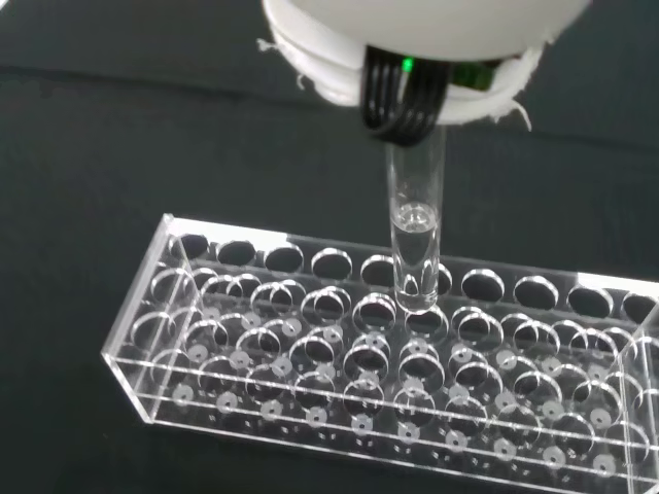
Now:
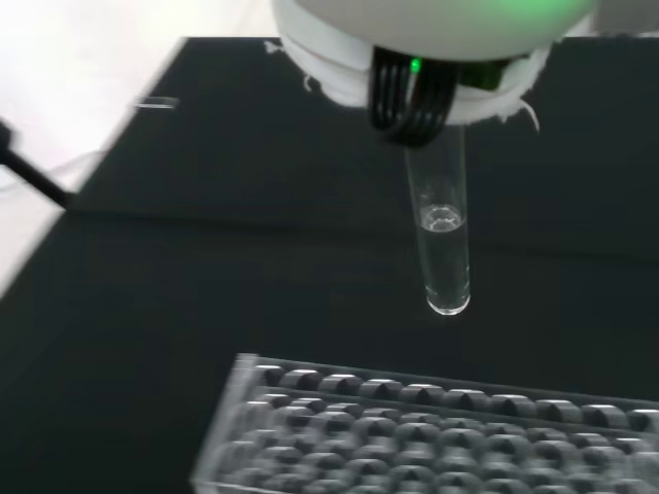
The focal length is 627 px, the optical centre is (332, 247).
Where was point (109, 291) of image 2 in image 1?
[11, 146]
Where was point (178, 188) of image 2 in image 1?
[103, 35]
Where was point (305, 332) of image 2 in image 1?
[247, 202]
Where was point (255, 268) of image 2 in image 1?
[191, 128]
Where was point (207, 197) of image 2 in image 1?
[137, 46]
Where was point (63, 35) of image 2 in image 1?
out of view
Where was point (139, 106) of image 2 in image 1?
out of view
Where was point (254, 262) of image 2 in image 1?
[190, 122]
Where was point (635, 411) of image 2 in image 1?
[629, 297]
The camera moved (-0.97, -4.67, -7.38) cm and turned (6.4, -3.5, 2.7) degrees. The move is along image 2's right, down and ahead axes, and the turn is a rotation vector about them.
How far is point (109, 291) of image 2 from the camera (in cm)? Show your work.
Match in image 1: (11, 146)
Lens distortion: small
Without the rotation = (11, 146) rotated by (-6.4, 3.5, -2.7) degrees = (58, 232)
Parallax in y = 232 - 291 = -59 px
Pixels from centre = 232 - 247 = -15 px
Depth = (focal length × move down - pixels from centre × move ahead) / parallax = (627 × (-4.67) - (-15) × (-7.38)) / (-59) = (-2928.09 - 110.7) / (-59) = -3038.79 / (-59) = 51.5 cm
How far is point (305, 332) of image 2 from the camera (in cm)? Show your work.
Match in image 1: (247, 202)
Lens distortion: small
Without the rotation = (247, 202) rotated by (-6.4, 3.5, -2.7) degrees = (285, 275)
Parallax in y = 275 - 332 = -57 px
Pixels from centre = 275 - 247 = 28 px
Depth = (focal length × move down - pixels from centre × move ahead) / parallax = (627 × (-4.67) - 28 × (-7.38)) / (-57) = (-2928.09 - (-206.64)) / (-57) = -2721.45 / (-57) = 47.7 cm
